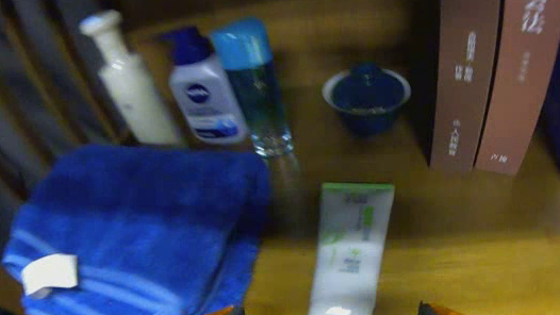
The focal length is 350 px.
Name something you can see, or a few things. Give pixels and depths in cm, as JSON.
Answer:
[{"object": "folded blue towel", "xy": [144, 237], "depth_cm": 19.4}, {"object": "wooden counter", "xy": [536, 258], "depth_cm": 17.7}, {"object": "small blue cup", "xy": [367, 97], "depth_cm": 28.6}, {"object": "white tube", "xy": [349, 265], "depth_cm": 21.2}]

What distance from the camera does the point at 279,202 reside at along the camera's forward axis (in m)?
0.276

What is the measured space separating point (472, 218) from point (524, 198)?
5.1 cm

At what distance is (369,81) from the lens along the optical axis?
285mm

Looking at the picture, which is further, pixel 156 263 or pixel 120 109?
pixel 120 109

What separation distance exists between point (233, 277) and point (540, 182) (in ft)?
0.815

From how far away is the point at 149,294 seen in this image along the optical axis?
177mm

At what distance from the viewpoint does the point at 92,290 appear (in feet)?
0.606

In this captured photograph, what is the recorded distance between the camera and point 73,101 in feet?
1.031

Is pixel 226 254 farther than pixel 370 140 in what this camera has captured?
No

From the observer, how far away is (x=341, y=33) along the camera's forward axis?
347mm

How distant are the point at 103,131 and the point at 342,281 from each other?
31.1cm

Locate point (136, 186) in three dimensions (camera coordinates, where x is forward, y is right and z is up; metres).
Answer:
(0.231, -0.102, -0.022)

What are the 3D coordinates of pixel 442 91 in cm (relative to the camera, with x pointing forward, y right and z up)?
(20.4, 10.3, 5.1)

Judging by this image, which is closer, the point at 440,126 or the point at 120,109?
the point at 440,126

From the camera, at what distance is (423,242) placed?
214mm

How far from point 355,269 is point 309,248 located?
0.039m

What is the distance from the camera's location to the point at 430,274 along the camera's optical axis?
7.67 inches
